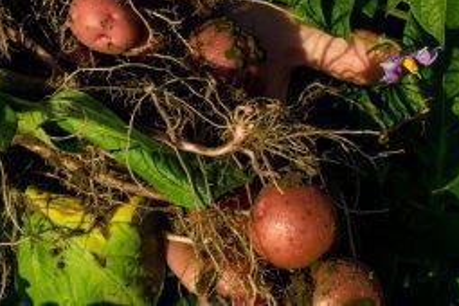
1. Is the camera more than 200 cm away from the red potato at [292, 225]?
no
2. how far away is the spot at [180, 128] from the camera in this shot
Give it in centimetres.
97.4 cm
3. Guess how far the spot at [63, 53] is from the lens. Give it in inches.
40.2 in
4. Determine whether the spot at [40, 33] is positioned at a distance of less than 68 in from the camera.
yes
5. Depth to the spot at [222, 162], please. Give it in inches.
38.3 in
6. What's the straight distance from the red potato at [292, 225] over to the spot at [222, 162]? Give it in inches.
2.1 in
